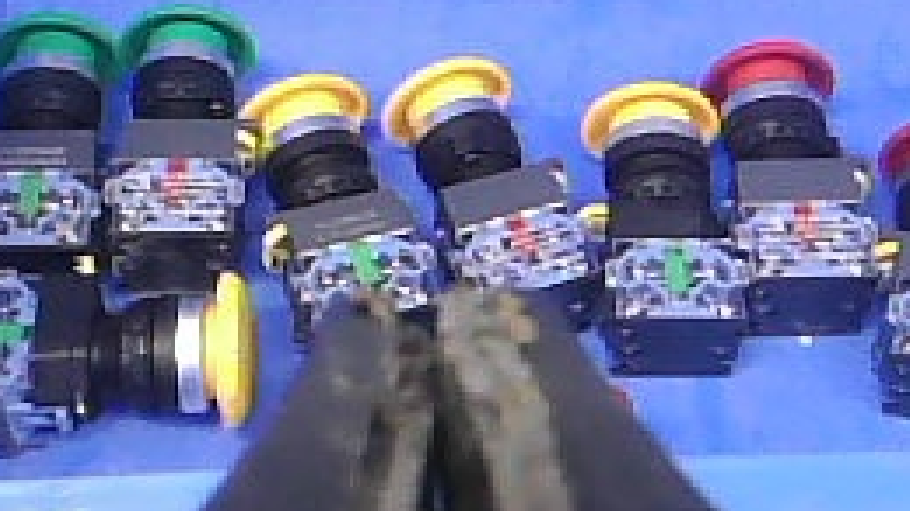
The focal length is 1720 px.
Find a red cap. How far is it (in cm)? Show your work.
Location: (764, 61)
Endpoints: (704, 74), (830, 65)
Size in pixels = sqrt((830 - 704)^2 + (74 - 65)^2) = 126 px
Real size ≈ 3.5 cm
Depth = focal length * real size / size in pixels = 1720 * 3.5 / 126 = 47.8 cm
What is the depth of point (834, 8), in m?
0.538
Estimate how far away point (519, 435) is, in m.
0.094
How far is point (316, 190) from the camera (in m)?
0.453
